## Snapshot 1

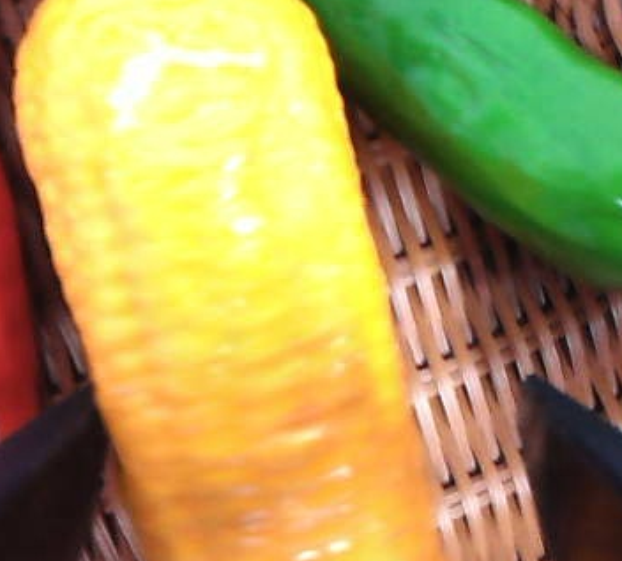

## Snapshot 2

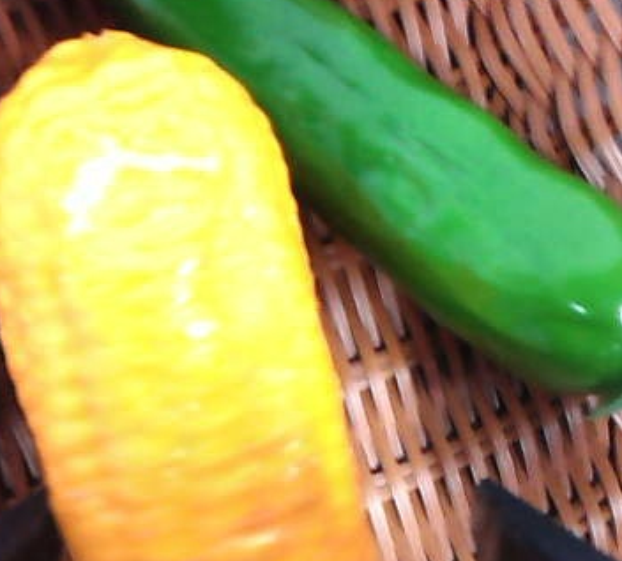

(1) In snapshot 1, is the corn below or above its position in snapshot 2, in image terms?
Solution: above
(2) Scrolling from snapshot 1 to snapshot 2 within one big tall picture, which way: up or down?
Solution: up
